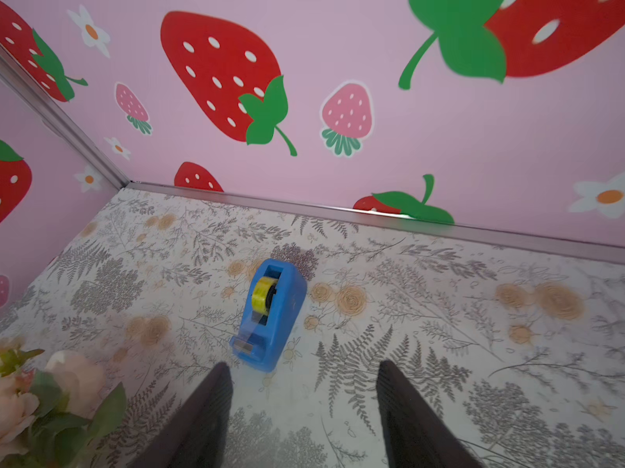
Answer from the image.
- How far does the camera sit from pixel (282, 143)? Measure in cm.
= 39.8
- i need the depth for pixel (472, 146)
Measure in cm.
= 29.7
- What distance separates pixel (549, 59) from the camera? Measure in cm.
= 22.1
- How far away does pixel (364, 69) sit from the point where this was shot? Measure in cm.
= 27.9
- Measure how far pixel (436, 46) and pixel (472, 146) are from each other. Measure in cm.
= 10.9
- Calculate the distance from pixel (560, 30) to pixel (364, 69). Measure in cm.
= 15.6
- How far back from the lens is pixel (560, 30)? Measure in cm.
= 20.6
